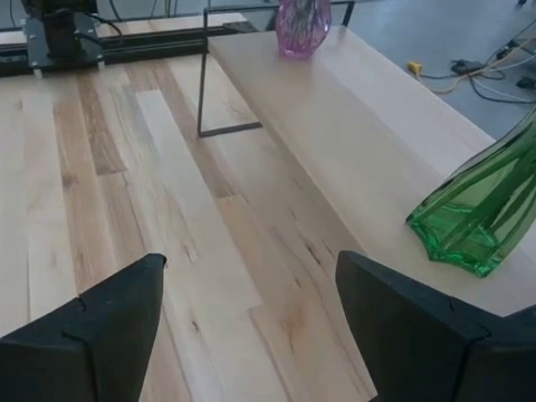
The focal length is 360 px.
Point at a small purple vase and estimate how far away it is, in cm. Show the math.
Location: (303, 21)
Endpoints: (276, 29), (328, 29)
Span in the image = 328 - 276 = 52 px
Actual span: about 5.7 cm
Depth = focal length * actual span / span in the image = 360 * 5.7 / 52 = 39.5 cm
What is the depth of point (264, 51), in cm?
42.0
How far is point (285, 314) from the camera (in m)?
0.363
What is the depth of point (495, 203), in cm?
21.1
